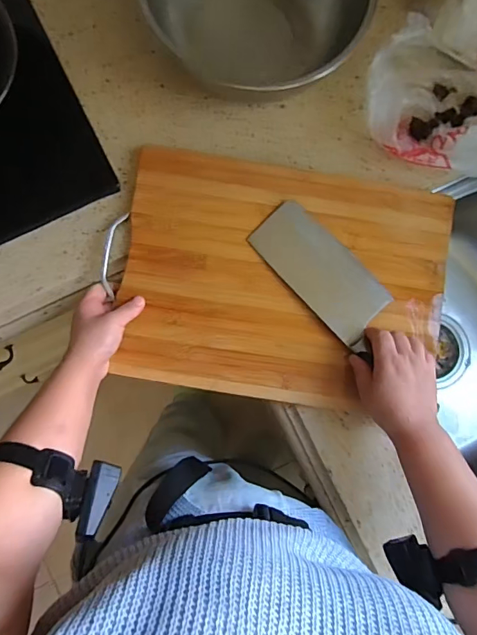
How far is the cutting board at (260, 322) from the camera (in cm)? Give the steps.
Endpoints: (128, 254), (438, 306)
True size ≈ 38.6 cm
Apparent size = √((438 − 128)² + (306 − 254)²) = 314 px
Focal length ≈ 430 px
Depth = focal length × true size / apparent size = 430 × 38.6 / 314 = 52.9 cm
